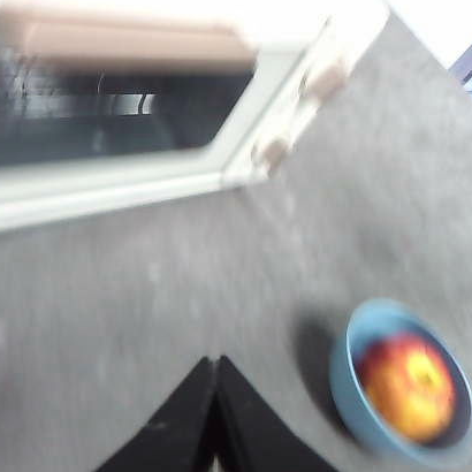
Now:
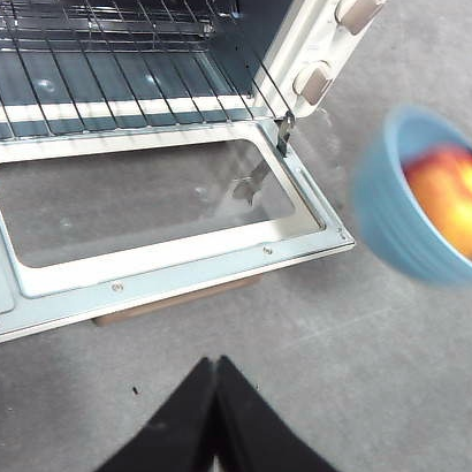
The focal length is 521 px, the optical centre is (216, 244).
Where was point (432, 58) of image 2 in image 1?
[375, 100]
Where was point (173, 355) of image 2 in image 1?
out of view
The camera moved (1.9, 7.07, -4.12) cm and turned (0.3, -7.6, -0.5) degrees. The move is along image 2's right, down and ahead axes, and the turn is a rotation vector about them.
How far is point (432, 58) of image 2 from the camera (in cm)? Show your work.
Match in image 1: (375, 100)
Lens distortion: small
With the camera's turn undone = (375, 100) rotated by (-0.3, 7.6, 0.5) degrees = (455, 97)
Disparity in y = 97 − 58 = 39 px
Pixels from centre = 97 − 244 = -147 px
Depth = (focal length × move down − pixels from centre × move ahead) ÷ disparity = (521 × 7.07 − (-147) × (-4.12)) ÷ 39 = (3683.47 − 605.64) ÷ 39 = 3077.83 ÷ 39 = 78.9 cm
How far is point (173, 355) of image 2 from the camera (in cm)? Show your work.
Match in image 1: out of view, so can't triangulate
Depth ≈ 36.9 cm
